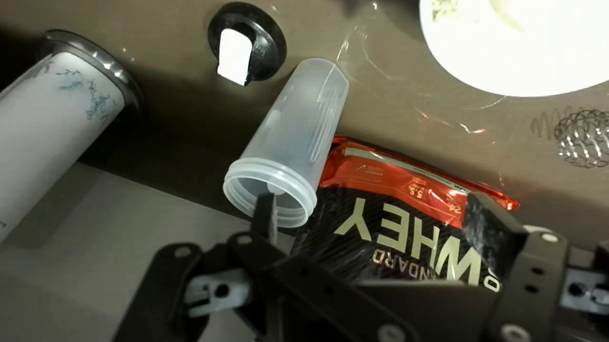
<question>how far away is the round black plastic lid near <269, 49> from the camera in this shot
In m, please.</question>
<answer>0.404 m</answer>
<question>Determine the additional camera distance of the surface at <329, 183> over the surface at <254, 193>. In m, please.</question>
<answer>0.082 m</answer>
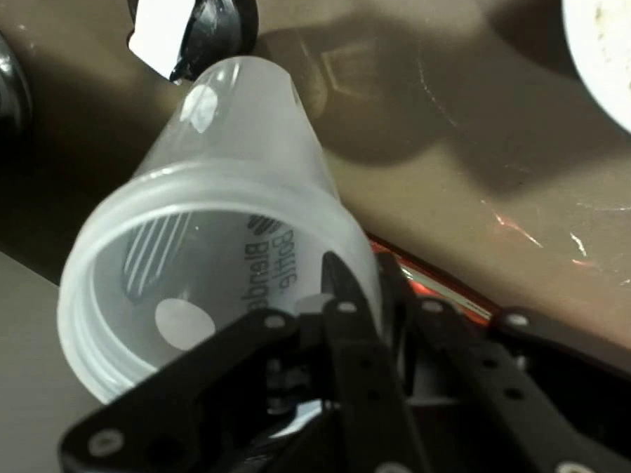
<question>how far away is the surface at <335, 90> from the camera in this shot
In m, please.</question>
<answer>0.357 m</answer>
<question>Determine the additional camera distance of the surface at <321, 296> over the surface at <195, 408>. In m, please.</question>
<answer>0.054 m</answer>
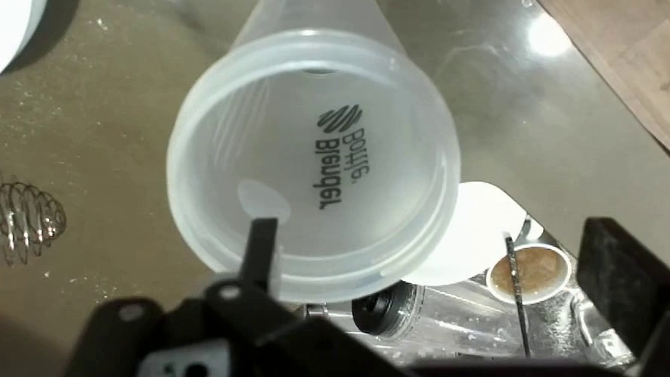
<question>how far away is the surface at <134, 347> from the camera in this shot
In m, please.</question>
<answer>0.097 m</answer>
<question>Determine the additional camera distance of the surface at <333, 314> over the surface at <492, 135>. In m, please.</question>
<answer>0.260 m</answer>
